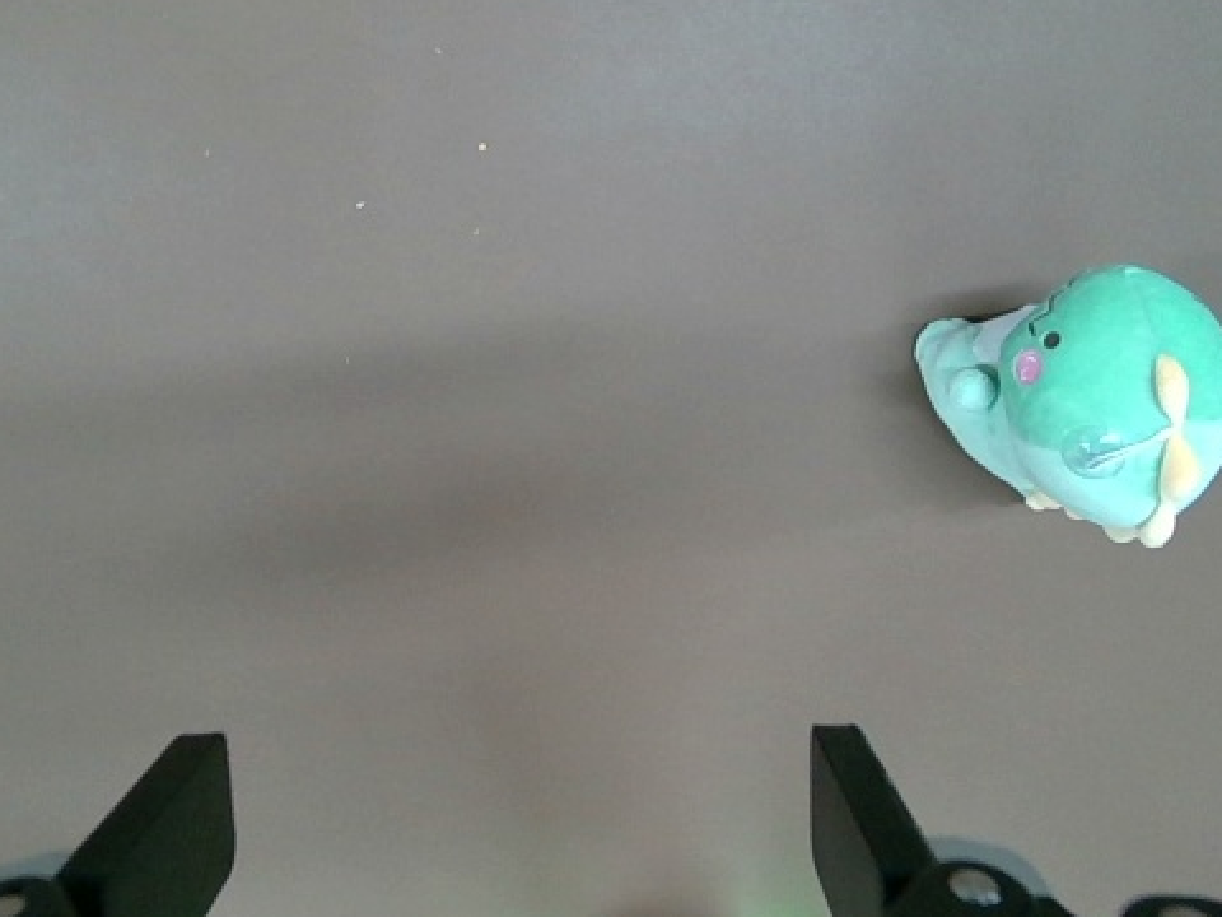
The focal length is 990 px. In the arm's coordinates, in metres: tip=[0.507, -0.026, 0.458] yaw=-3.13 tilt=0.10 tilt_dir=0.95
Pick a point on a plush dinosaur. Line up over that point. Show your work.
Plush dinosaur: pixel (1098, 396)
Where the gripper would land: (607, 337)
Error right in the image ≈ 0.227 m
Error up in the image ≈ -0.002 m
Image right, in the arm's axes = (cos(yaw), sin(yaw)) = (cos(-3.13), sin(-3.13)) = (-1.000, -0.012)
Image up, in the arm's axes = (-sin(yaw), cos(yaw)) = (0.012, -1.000)
Move = error right × image right + error up × image up = 0.227 × (-1.000, -0.012) + (-0.002) × (0.012, -1.000) = (-0.227, -0.001) m
Target = tip + move = (0.507, -0.026) + (-0.227, -0.001) = (0.280, -0.027) m
Length of the move = √((-0.227)² + (-0.001)²) = 0.227 m
Lined up to begin with (within 0.02 m)? 0.227 ≥ 0.02, so no
